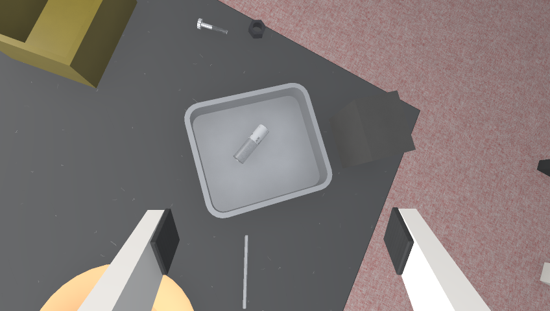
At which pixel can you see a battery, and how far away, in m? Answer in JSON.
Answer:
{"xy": [251, 144], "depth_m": 0.334}

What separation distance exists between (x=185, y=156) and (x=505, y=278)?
5.190 ft

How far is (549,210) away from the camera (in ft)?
4.546

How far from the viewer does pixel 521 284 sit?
130.6cm

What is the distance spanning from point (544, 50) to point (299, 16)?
4.327 feet

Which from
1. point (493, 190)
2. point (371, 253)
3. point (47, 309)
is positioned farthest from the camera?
point (493, 190)

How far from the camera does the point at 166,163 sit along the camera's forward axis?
1.091 ft

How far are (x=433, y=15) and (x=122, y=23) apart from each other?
1558 millimetres

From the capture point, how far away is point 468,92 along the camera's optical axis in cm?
140.8

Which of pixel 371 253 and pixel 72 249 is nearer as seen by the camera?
pixel 72 249

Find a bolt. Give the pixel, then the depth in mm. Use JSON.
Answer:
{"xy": [209, 26], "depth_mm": 356}

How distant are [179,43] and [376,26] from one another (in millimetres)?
1273

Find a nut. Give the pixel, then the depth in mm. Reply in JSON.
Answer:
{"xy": [257, 24], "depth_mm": 371}

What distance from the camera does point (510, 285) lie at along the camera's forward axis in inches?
51.04

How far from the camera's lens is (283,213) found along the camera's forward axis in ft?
1.136

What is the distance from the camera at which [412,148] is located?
300mm

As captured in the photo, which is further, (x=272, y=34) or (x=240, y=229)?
(x=272, y=34)

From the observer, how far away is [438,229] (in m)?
1.279

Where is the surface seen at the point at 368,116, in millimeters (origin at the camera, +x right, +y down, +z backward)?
(95, -39, -297)

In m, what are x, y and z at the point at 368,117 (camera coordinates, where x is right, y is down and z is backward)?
(0.095, -0.039, -0.297)

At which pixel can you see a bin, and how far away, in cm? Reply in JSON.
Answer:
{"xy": [60, 33], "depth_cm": 33.1}

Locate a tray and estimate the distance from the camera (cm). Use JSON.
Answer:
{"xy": [271, 161], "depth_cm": 35.0}
